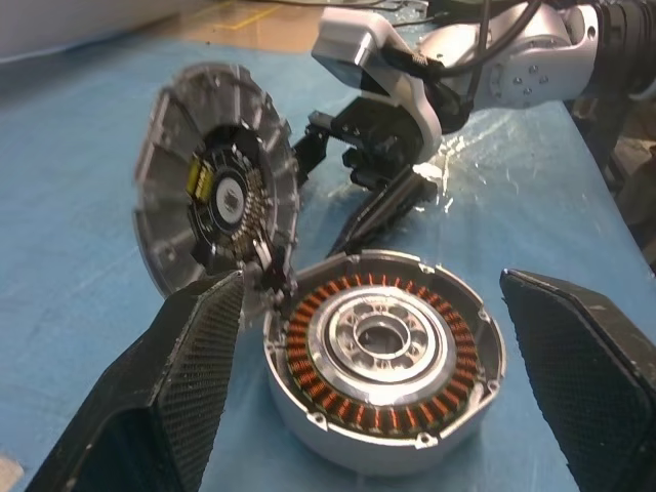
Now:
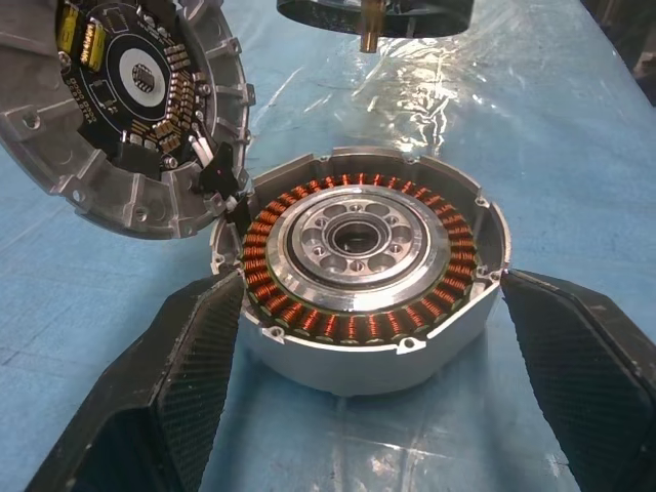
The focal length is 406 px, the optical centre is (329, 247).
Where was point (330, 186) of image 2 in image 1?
[358, 284]
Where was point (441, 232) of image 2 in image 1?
[449, 338]
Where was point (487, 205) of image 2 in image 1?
[488, 319]
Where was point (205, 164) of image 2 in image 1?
[265, 266]
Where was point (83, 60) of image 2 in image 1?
[197, 196]
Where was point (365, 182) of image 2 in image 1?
[387, 284]
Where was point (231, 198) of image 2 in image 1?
[279, 291]
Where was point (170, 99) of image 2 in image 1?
[246, 215]
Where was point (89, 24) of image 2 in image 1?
[203, 167]
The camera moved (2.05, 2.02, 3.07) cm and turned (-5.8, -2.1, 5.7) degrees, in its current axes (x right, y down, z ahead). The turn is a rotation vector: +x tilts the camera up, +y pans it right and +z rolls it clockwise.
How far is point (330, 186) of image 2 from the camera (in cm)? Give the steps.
Match in image 1: (358, 284)
Lens distortion: small
Without the rotation = (358, 284) rotated by (5.8, 2.1, -5.7) degrees = (374, 239)
Parallax in y = 239 − 186 = 53 px
Pixels from centre = 239 − 247 = -8 px
Depth = (focal length × move down − pixels from centre × move ahead) ÷ parallax = (406 × 2.02 − (-8) × 3.07) ÷ 53 = (820.12 − (-24.56)) ÷ 53 = 844.68 ÷ 53 = 15.9 cm
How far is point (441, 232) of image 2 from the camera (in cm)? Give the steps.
Match in image 1: (449, 338)
Lens distortion: small
Without the rotation = (449, 338) rotated by (5.8, 2.1, -5.7) degrees = (470, 284)
Parallax in y = 284 − 232 = 52 px
Pixels from centre = 284 − 247 = 37 px
Depth = (focal length × move down − pixels from centre × move ahead) ÷ parallax = (406 × 2.02 − 37 × 3.07) ÷ 52 = (820.12 − 113.59) ÷ 52 = 706.53 ÷ 52 = 13.6 cm
